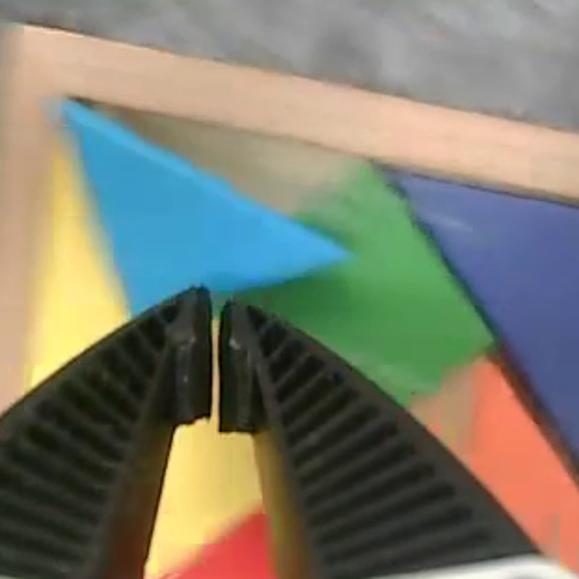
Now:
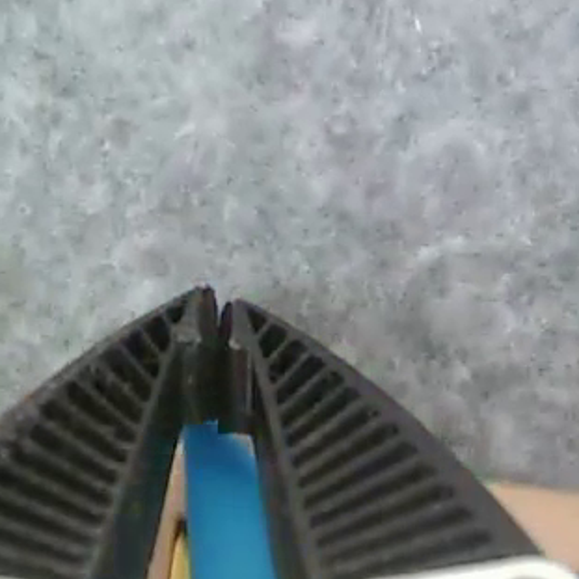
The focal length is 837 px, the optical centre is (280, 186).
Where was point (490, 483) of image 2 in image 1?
[382, 95]
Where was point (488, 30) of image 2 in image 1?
out of view
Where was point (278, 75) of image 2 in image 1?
out of view
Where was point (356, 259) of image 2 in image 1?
out of view
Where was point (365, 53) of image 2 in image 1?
out of view
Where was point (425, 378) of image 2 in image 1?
out of view
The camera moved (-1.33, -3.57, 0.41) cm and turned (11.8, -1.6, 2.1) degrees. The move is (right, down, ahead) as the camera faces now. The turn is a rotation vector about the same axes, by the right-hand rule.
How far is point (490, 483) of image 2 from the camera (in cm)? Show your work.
Match in image 1: (382, 95)
Lens distortion: small
Corrected for the turn = (382, 95) rotated by (-11.8, 1.6, -2.1) degrees = (405, 264)
Shift in y = 264 - 483 = -219 px
Pixels from centre = 264 - 186 = 78 px
Depth = (focal length * move down - pixels from centre * move ahead) / shift = (837 * (-3.57) - 78 * 0.41) / (-219) = (-2988.09 - 31.98) / (-219) = -3020.07 / (-219) = 13.8 cm
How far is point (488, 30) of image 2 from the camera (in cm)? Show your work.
Match in image 1: out of view, so can't triangulate
Depth by eye: about 14.8 cm
